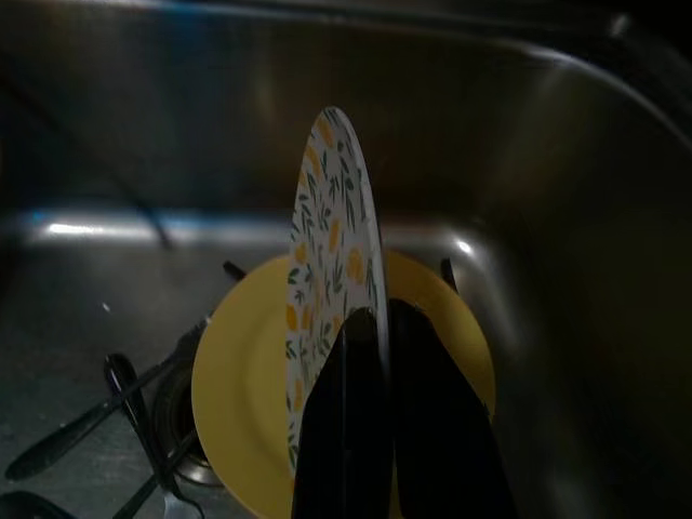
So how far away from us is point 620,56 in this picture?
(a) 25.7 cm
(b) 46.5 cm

(a)

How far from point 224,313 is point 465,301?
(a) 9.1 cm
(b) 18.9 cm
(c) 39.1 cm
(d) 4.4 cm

(b)

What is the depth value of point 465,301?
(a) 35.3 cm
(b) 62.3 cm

(a)

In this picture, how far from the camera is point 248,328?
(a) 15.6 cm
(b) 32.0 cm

(b)

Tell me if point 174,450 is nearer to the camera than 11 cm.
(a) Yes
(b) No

(b)

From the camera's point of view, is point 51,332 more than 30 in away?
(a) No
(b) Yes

(a)

